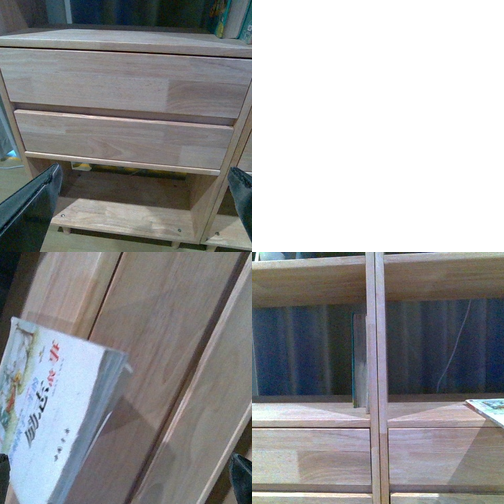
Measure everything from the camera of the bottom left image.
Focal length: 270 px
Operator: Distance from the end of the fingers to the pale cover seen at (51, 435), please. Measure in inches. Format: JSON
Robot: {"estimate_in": 4.0}
